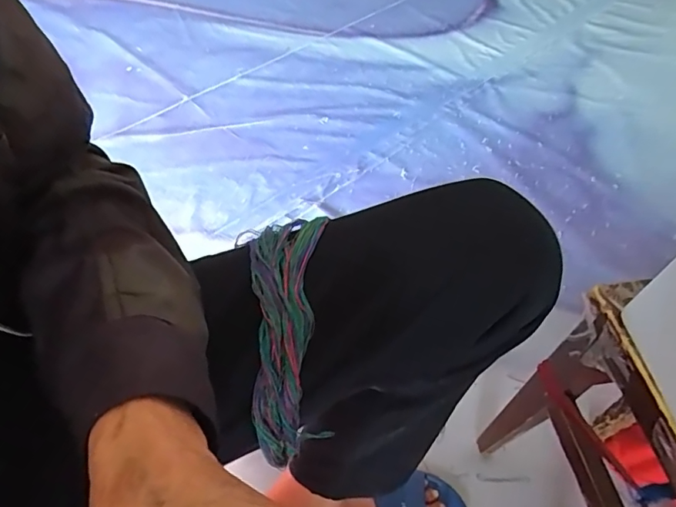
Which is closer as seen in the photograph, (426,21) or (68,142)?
(68,142)

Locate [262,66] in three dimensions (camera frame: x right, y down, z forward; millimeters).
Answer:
(-202, -502, 1326)

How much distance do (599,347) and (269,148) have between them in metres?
0.867

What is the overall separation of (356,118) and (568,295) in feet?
2.121

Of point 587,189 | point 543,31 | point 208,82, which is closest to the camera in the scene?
point 587,189

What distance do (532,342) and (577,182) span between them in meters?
0.455

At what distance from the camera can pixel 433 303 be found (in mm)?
319

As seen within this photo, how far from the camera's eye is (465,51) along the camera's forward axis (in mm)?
1440

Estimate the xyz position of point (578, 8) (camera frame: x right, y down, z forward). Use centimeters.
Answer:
(88.4, -89.8, 181.1)

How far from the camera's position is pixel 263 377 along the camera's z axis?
330 millimetres

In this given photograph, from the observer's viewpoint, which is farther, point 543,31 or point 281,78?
point 543,31

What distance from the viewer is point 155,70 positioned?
127.8cm

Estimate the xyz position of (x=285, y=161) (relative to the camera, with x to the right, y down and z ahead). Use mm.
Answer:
(-120, -210, 1124)

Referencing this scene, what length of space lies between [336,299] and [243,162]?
2.694 feet

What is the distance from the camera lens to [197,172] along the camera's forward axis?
1081 mm

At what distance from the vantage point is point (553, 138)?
1240 mm

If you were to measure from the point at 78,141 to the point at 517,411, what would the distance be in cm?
54.9

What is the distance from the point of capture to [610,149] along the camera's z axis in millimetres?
1332

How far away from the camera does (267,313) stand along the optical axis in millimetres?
334

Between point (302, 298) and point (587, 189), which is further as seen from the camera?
point (587, 189)

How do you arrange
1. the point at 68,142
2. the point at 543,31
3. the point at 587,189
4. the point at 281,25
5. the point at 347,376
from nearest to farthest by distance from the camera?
the point at 68,142 → the point at 347,376 → the point at 587,189 → the point at 281,25 → the point at 543,31

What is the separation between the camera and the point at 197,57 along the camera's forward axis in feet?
4.375

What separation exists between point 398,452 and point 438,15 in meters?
1.388
